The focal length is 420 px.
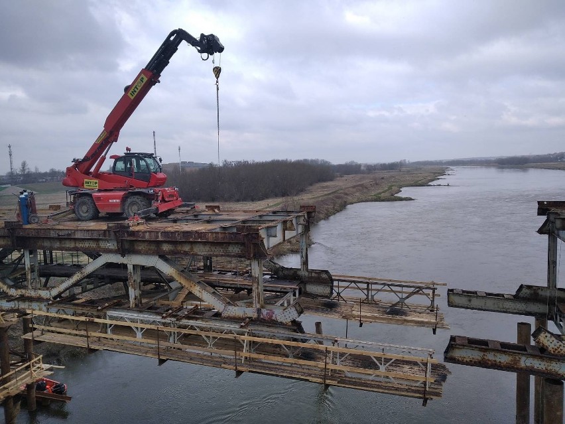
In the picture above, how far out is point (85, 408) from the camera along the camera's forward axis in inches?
536

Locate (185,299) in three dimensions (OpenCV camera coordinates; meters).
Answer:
(-3.19, 2.87, 13.89)

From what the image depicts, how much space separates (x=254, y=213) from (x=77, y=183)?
7.08 metres

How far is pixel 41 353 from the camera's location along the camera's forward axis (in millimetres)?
16828

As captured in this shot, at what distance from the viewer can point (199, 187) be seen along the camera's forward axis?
6894cm

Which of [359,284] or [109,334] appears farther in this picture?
[359,284]

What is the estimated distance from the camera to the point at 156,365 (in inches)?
645

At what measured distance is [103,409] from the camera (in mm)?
13508

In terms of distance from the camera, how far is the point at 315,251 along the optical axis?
32.2 metres

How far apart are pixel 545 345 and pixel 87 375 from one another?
14901mm

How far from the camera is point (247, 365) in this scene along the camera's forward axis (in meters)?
9.55

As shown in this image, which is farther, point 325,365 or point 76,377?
point 76,377

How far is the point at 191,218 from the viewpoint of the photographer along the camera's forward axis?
46.5 feet

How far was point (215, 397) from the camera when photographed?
14.0 meters

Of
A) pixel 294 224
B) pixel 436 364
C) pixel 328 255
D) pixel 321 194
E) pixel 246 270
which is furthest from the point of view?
pixel 321 194

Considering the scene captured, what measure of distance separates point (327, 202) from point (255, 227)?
47856 mm

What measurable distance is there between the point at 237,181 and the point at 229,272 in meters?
55.9

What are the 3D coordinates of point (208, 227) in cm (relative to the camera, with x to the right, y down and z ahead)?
(-216, 45, 1237)

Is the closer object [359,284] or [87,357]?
[87,357]

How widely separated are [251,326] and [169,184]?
210 feet

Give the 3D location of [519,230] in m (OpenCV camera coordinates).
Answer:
(19.99, 1.57, 35.66)

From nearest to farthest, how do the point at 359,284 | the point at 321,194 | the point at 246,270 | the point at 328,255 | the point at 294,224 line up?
the point at 294,224, the point at 246,270, the point at 359,284, the point at 328,255, the point at 321,194

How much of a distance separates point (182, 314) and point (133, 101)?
834 centimetres
